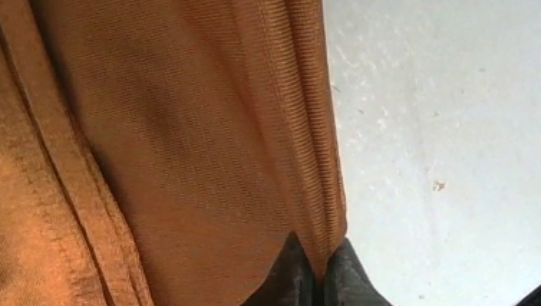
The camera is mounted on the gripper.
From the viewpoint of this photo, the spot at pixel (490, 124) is 0.202 m away.
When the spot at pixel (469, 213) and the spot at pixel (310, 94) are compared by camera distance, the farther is the spot at pixel (469, 213).
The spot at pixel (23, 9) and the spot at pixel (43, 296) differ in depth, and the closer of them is the spot at pixel (23, 9).
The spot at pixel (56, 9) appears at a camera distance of 0.158 m.
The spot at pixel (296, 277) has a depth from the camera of 0.109 m.
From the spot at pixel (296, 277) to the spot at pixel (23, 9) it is 0.096 m.
